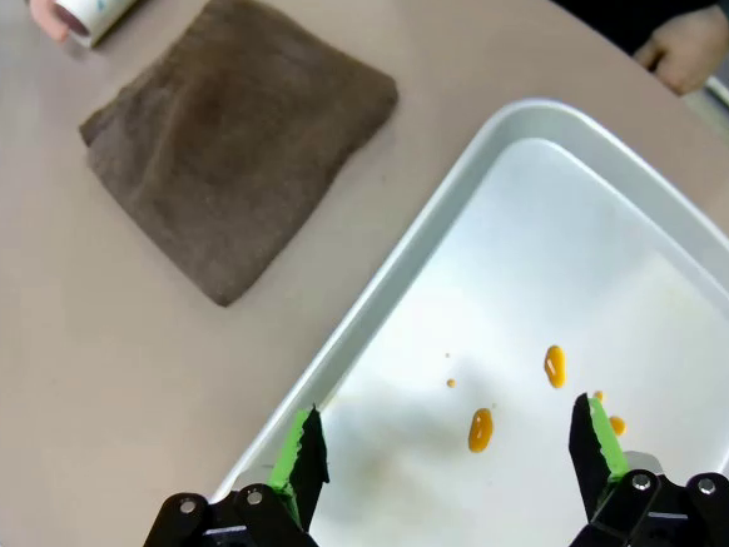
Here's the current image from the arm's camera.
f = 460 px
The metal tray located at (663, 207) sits 250 mm from the camera.
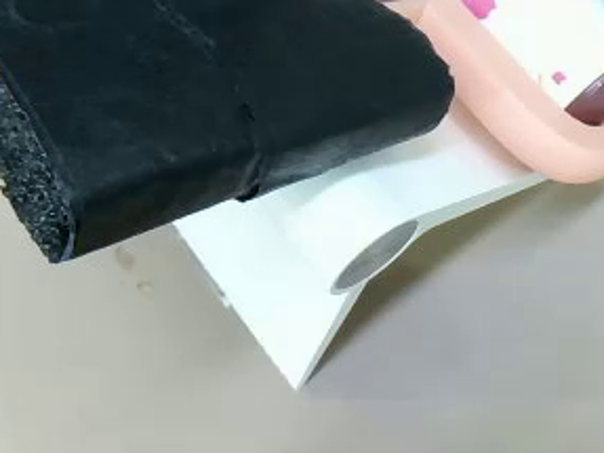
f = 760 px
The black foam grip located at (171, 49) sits 123 mm from the camera.
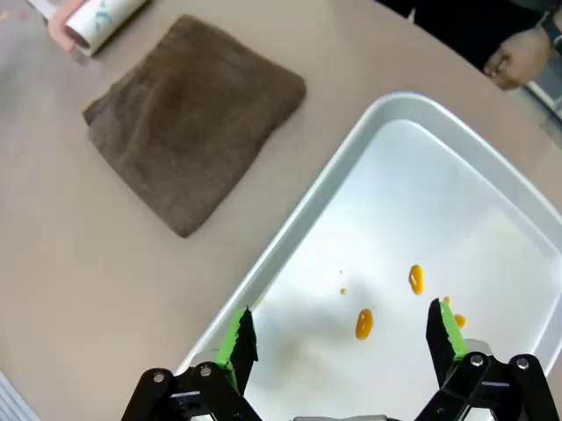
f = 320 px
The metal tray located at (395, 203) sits 250 mm from the camera.
